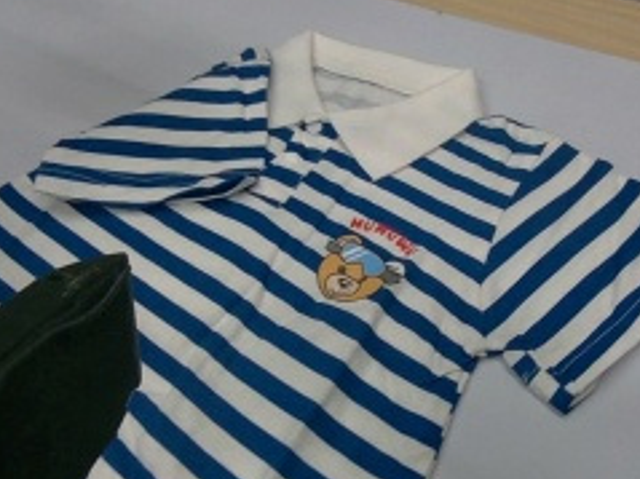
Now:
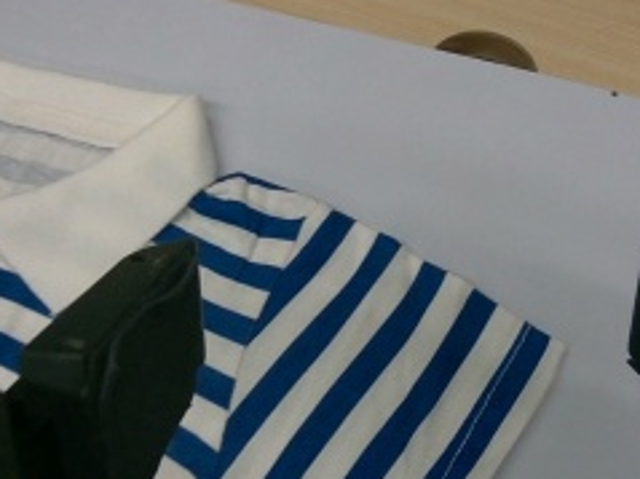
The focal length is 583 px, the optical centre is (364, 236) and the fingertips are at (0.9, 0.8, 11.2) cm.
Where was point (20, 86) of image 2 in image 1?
[353, 56]
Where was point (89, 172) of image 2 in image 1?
[401, 104]
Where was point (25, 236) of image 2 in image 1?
[358, 135]
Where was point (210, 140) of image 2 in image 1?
[479, 95]
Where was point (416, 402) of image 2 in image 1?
[622, 256]
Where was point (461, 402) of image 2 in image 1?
out of view
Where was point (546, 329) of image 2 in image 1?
out of view
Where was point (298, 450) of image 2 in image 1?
[539, 271]
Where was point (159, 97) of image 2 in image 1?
[446, 69]
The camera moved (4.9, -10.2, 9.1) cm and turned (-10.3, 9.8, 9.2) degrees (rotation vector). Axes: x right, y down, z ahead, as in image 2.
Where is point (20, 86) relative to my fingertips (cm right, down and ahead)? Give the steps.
Same point in image 1: (353, 56)
Lens distortion: small
Corrected for the turn = (353, 56) rotated by (10.3, -9.8, -9.2) degrees = (206, -60)
Disparity in x = 206 − 20 = 186 px
Pixels from centre = 206 − 364 = -158 px
Depth = (focal length × move right − pixels from centre × move ahead) ÷ disparity = (583 × 4.9 − (-158) × 9.1) ÷ 186 = (2856.7 − (-1437.8)) ÷ 186 = 4294.5 ÷ 186 = 23.1 cm
Right of the camera ≈ -13.8 cm
Down from the camera ≈ -6.0 cm
Offset = (right, down, depth) − fingertips = (-13.8, -6.0, 23.1) − (0.9, 0.8, 11.2) = (-14.7, -6.8, 11.9) cm
Between the fingers? no
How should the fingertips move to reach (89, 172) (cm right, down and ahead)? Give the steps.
Same point in image 1: (401, 104)
Lens distortion: small
Corrected for the turn = (401, 104) rotated by (10.3, -9.8, -9.2) degrees = (268, -10)
Disparity in y = -10 − 172 = -182 px
Pixels from centre = -10 − 236 = -246 px
Depth = (focal length × move down − pixels from centre × move ahead) ÷ disparity = (583 × (-10.2) − (-246) × 9.1) ÷ (-182) = (-5946.6 − (-2238.6)) ÷ (-182) = -3708 ÷ (-182) = 20.4 cm
Right of the camera = (x − centre x) × depth ÷ focal length = (89 − 364) × 20.4 ÷ 583 = -9.6 cm
Down from the camera = (y − centre y) × depth ÷ focal length = (172 − 236) × 20.4 ÷ 583 = -2.2 cm
Offset = (right, down, depth) − fingertips = (-9.6, -2.2, 20.4) − (0.9, 0.8, 11.2) = (-10.5, -3.0, 9.2) cm
Between the fingers? no
